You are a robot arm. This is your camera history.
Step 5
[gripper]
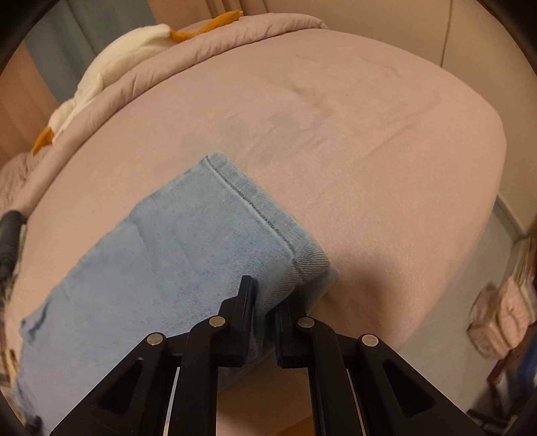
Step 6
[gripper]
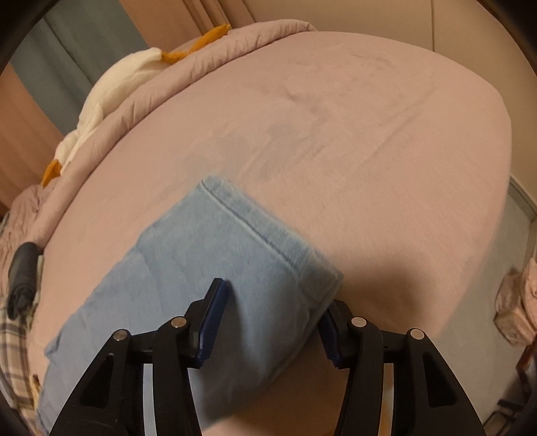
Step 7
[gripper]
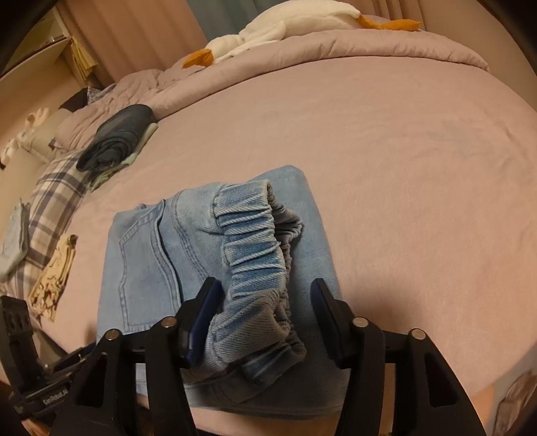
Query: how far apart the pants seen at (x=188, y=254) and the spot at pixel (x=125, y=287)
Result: Roughly 10.0 centimeters in a straight line.
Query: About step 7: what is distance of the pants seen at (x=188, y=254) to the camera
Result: 12.2 centimeters or so.
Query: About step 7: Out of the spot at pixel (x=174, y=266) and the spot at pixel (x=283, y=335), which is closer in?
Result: It's the spot at pixel (x=283, y=335).
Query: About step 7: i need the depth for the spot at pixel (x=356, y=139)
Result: 19.6 centimeters.
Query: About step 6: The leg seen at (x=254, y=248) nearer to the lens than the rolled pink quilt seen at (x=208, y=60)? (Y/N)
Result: Y
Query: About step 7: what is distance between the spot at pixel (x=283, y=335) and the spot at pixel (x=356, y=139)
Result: Roughly 20.5 centimeters in a straight line.
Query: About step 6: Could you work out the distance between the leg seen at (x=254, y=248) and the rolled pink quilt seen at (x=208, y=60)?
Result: I get 59.7 centimeters.
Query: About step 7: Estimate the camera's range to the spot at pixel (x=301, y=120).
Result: It's 25.1 centimeters away.
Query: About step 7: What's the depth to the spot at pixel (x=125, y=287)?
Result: About 15.7 centimeters from the camera.
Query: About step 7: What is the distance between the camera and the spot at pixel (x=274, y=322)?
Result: Its depth is about 8.0 centimeters.
